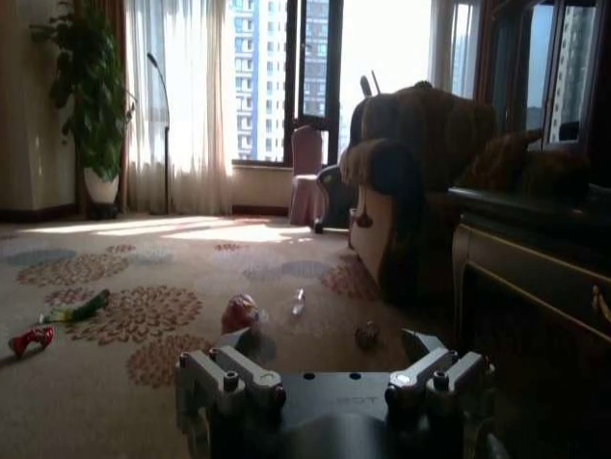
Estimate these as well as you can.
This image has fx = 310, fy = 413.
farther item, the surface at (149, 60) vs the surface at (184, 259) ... The surface at (149, 60).
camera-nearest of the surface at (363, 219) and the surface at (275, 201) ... The surface at (363, 219).
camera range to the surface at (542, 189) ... 1.65 metres.
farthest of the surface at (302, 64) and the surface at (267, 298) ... The surface at (302, 64).
